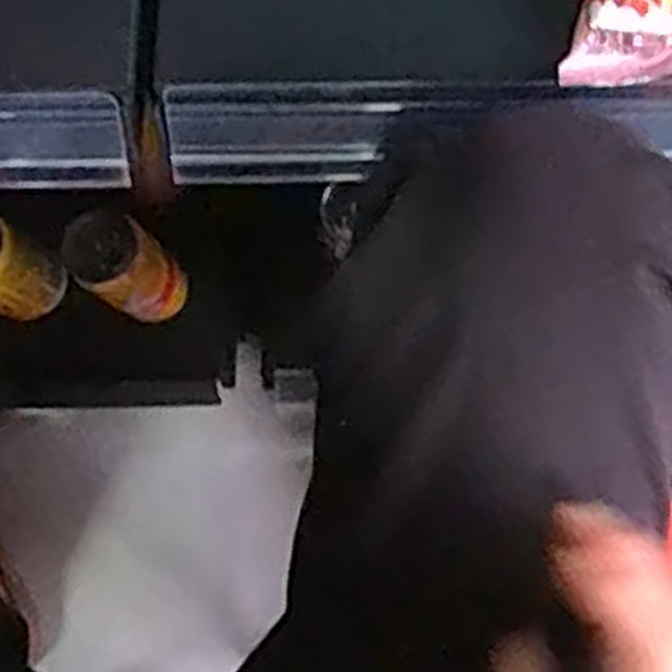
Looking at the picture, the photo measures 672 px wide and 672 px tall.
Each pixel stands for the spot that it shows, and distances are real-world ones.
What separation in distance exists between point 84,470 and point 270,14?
17.45 inches

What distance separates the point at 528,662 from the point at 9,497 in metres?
0.575

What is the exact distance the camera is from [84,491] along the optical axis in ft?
2.733

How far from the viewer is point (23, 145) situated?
47.1 cm

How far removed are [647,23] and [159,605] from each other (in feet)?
1.913

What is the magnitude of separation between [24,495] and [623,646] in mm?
610

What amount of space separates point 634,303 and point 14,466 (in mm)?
606

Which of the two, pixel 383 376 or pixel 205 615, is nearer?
pixel 383 376

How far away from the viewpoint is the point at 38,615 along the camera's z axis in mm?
807

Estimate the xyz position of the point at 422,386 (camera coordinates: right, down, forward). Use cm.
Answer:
(3.2, 1.8, 37.7)

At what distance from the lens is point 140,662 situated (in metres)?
0.816

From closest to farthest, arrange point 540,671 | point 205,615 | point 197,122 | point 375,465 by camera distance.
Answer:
1. point 540,671
2. point 375,465
3. point 197,122
4. point 205,615

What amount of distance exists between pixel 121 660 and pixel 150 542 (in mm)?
87

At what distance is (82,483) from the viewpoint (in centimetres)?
83.5

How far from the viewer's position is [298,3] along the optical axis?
52.3 cm

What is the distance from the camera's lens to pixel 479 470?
0.372 metres

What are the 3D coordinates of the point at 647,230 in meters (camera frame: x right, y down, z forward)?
(0.110, -0.037, 0.354)

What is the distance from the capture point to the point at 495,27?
50.8 cm

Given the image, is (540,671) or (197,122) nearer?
(540,671)

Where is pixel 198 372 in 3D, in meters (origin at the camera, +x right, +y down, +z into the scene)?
(-0.101, 0.026, 0.779)

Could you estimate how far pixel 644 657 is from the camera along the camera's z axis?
1.036ft

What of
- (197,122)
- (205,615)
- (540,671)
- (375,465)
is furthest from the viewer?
(205,615)

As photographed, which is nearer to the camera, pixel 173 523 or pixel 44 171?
pixel 44 171
